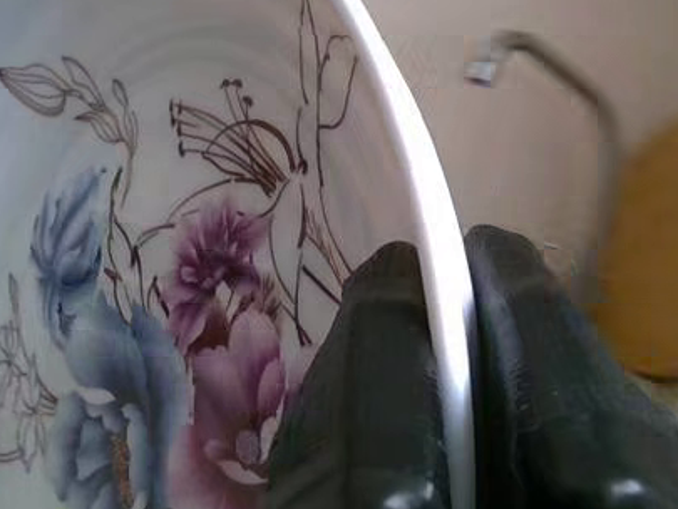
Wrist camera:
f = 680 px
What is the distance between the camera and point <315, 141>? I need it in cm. 11.7 cm from the camera.
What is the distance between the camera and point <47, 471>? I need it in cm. 16.6 cm from the camera.
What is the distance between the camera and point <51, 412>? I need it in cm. 16.9 cm from the camera.
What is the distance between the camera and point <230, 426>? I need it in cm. 13.0 cm from the camera.
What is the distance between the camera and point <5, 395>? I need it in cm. 17.9 cm from the camera.
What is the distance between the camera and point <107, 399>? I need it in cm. 15.6 cm from the camera.
